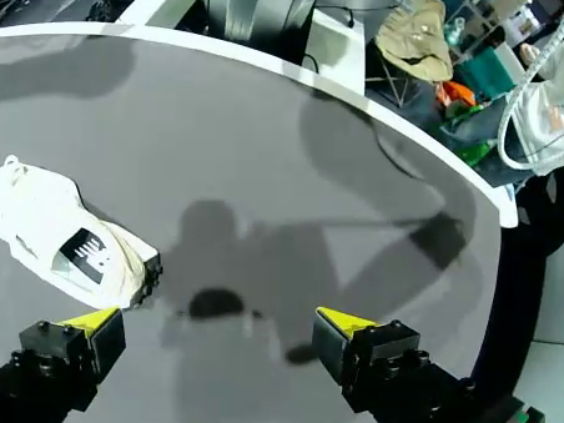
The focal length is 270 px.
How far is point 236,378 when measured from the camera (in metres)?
0.30

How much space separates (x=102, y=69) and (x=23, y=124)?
0.17 meters

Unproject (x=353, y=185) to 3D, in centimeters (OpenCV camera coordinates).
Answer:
(11.1, -4.0, 39.5)

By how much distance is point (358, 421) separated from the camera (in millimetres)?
335

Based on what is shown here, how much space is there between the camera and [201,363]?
288 mm

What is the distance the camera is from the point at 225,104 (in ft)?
1.18

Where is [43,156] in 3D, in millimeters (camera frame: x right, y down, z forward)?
(-346, -87, 265)

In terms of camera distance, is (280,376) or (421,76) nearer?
(280,376)

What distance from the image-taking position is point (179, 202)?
316 mm

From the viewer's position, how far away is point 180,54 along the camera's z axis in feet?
1.17

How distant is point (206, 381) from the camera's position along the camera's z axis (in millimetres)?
285

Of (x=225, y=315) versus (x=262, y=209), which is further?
(x=262, y=209)

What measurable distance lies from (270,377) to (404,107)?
178.7 centimetres

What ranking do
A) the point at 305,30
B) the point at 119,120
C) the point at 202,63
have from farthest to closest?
the point at 305,30 > the point at 202,63 > the point at 119,120

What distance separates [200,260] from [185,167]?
0.401 feet

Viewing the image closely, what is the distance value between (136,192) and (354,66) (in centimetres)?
77.8

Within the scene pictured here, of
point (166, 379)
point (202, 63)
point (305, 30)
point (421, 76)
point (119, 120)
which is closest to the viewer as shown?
point (166, 379)

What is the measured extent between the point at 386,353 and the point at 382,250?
1.126 feet

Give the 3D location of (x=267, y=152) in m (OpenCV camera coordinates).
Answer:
(-0.019, -0.082, 0.363)

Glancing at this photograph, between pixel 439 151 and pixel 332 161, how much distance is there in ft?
0.96

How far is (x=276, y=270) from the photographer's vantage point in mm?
337

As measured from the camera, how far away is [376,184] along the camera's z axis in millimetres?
409

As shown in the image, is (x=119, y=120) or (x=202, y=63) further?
(x=202, y=63)
